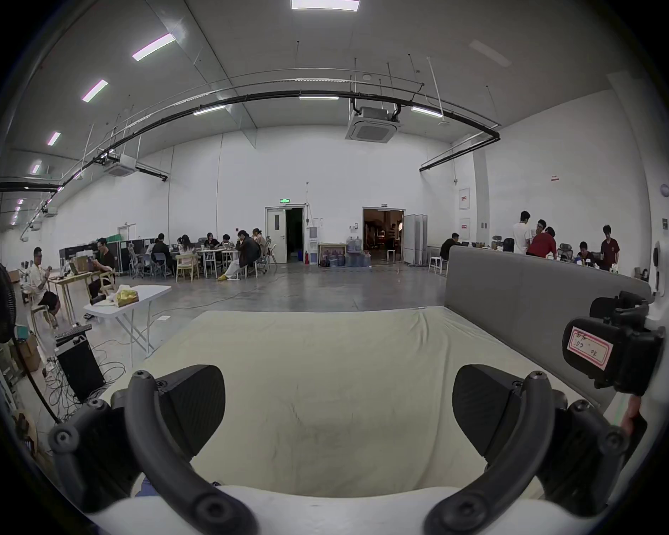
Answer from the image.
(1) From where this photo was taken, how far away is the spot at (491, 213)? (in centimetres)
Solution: 538 cm
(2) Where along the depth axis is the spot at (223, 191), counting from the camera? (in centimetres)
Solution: 596 cm
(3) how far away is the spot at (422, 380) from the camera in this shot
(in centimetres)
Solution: 70 cm
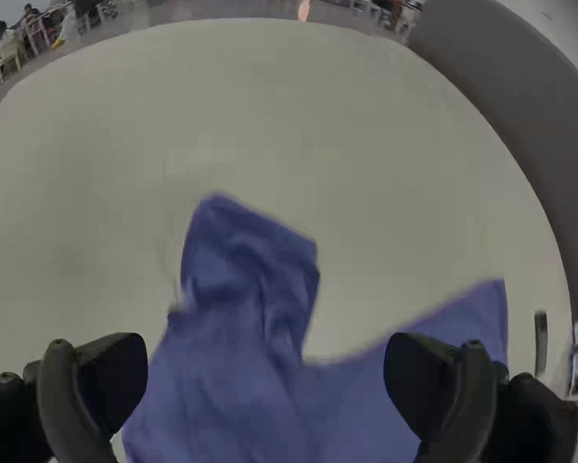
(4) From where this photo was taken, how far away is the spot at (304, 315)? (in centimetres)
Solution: 22 cm
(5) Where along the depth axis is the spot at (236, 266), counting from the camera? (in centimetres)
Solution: 23 cm
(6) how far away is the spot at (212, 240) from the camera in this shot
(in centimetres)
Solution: 24 cm
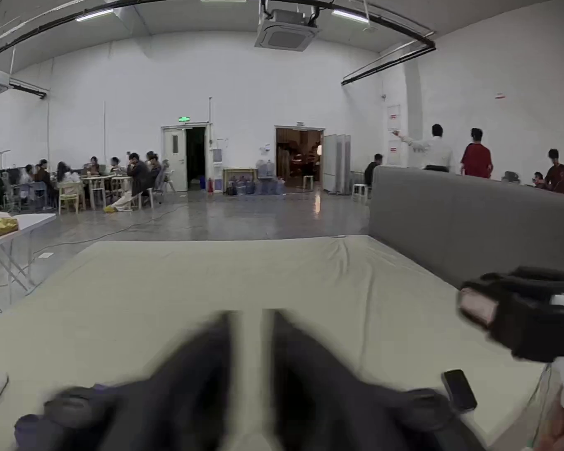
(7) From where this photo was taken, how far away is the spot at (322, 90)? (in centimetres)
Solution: 619 cm
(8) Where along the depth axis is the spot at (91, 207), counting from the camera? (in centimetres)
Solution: 414 cm
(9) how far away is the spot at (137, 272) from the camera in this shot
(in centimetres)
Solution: 100 cm
